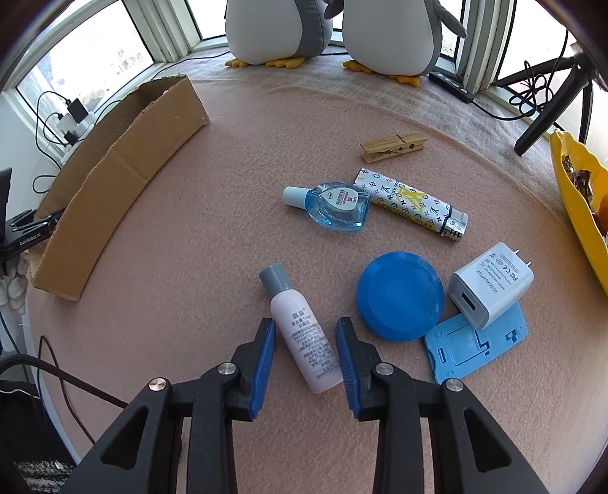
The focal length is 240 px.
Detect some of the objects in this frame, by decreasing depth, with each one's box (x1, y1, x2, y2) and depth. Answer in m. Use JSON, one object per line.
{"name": "wooden clothespin", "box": [360, 132, 428, 163], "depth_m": 0.152}
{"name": "small blue transparent bottle", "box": [282, 182, 371, 232], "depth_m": 0.133}
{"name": "patterned lighter", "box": [355, 168, 468, 241], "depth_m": 0.131}
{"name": "blue round lid", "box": [356, 252, 444, 342], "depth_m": 0.116}
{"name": "white bottle with gray cap", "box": [259, 264, 343, 394], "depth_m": 0.110}
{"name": "blue plastic card", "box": [424, 302, 528, 384], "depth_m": 0.108}
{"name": "white power adapter", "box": [449, 242, 534, 330], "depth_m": 0.096}

